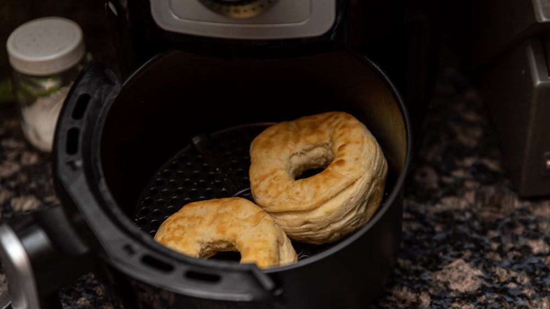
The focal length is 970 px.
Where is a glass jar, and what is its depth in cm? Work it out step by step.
Position in the image: (44, 73)
Opposite edges: (35, 147), (51, 17)
Apparent size = sqrt((51 - 35)^2 + (147 - 17)^2) = 131 px
True size ≈ 10.5 cm
Distance from the camera = focal length * true size / apparent size = 970 * 10.5 / 131 = 77.7 cm
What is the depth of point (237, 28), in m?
0.602
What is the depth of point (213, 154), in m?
0.750
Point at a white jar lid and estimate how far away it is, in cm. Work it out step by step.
Position in the image: (45, 46)
Opposite edges: (7, 53), (82, 39)
Apparent size = sqrt((82 - 7)^2 + (53 - 39)^2) = 76 px
True size ≈ 6.0 cm
Distance from the camera = focal length * true size / apparent size = 970 * 6.0 / 76 = 76.6 cm
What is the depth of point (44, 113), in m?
0.784
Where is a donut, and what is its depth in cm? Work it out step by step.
Position in the image: (227, 232)
Opposite edges: (163, 222), (291, 244)
Apparent size = sqrt((291 - 163)^2 + (244 - 222)^2) = 130 px
True size ≈ 8.8 cm
Distance from the camera = focal length * true size / apparent size = 970 * 8.8 / 130 = 65.7 cm
